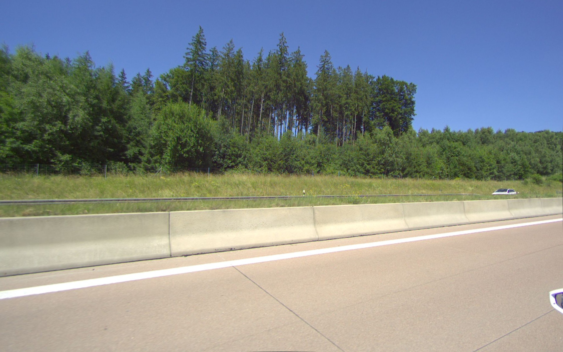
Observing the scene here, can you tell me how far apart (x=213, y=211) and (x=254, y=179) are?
2706 cm

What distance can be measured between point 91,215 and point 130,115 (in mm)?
34947

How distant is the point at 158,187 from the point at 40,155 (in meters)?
11.1

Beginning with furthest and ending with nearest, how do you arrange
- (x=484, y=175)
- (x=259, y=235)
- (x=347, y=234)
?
(x=484, y=175) → (x=347, y=234) → (x=259, y=235)

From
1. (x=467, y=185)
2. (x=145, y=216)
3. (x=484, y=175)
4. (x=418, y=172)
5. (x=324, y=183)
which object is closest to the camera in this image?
(x=145, y=216)

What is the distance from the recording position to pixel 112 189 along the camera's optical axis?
967 inches

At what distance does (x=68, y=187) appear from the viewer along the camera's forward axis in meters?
23.3

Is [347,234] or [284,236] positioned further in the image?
[347,234]

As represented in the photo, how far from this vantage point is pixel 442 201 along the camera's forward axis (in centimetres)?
1044

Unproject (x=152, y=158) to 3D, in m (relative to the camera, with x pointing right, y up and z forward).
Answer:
(-15.09, 2.16, 33.26)

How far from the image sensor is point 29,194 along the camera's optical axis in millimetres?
20394

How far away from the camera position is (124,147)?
112 ft

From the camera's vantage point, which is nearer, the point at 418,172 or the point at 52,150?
the point at 52,150

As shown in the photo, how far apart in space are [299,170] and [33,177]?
33052mm

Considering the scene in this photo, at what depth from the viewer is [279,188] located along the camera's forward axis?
1252 inches

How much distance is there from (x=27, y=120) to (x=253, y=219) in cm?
2887

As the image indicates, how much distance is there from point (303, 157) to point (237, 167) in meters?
12.4

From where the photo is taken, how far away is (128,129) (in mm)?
36607

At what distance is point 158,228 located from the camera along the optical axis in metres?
5.54

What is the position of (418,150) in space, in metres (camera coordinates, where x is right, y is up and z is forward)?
(28.66, 5.75, 61.26)

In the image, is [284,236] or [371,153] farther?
[371,153]

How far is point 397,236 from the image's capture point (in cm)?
748

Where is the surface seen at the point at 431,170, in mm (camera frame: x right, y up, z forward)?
(32925, 1538, 64134)
